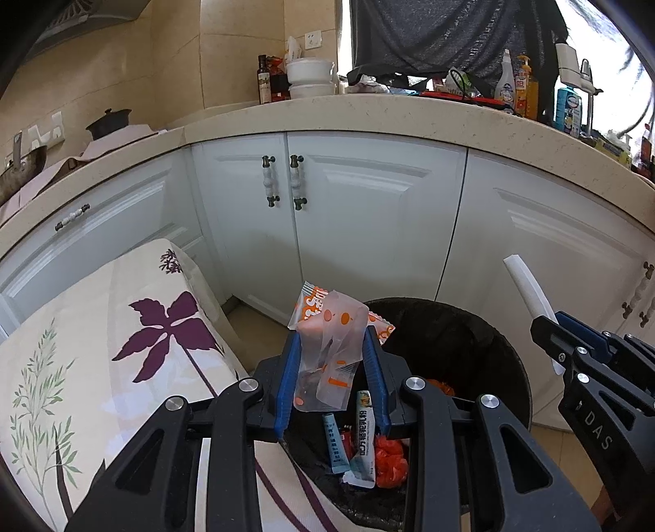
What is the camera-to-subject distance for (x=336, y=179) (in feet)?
1.471

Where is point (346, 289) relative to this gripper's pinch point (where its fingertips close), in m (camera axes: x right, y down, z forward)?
(0.036, 0.000, 0.468)

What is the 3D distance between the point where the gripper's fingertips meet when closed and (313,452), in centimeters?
19.3

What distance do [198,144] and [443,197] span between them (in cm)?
66.8

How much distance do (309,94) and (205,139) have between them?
43.0 centimetres

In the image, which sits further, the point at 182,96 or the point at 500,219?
the point at 182,96

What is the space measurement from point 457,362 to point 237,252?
0.705 m

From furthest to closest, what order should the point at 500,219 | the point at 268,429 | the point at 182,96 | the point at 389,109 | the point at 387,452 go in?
the point at 182,96 → the point at 500,219 → the point at 389,109 → the point at 387,452 → the point at 268,429

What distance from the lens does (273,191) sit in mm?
524

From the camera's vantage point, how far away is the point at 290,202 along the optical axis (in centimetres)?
53.7

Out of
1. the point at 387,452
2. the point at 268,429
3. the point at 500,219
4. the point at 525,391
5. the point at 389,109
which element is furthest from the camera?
the point at 500,219

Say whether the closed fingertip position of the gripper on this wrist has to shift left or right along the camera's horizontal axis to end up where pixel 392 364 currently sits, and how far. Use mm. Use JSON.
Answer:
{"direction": "right", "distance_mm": 24}

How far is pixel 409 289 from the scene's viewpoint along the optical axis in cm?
49.7

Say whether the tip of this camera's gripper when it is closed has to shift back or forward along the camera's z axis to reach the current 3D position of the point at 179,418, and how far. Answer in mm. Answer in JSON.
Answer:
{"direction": "back", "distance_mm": 76}

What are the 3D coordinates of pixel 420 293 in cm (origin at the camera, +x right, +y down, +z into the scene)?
(18.0, 3.7, 48.9)

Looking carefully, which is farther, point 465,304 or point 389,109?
point 465,304

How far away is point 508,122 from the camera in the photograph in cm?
21.6

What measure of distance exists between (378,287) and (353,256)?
0.089m

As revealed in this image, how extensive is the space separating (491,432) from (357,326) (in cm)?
9.2

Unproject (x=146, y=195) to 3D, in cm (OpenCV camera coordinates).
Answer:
(-53.1, -22.9, 55.2)

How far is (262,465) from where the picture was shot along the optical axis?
0.366 feet

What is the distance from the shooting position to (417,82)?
65.1cm

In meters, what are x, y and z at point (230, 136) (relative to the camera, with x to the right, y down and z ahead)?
(-0.246, -0.337, 0.510)

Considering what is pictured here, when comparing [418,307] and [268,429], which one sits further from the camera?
[418,307]

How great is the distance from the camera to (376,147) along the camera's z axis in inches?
14.48

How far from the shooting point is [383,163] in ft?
1.246

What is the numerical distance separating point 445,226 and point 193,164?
0.731 meters
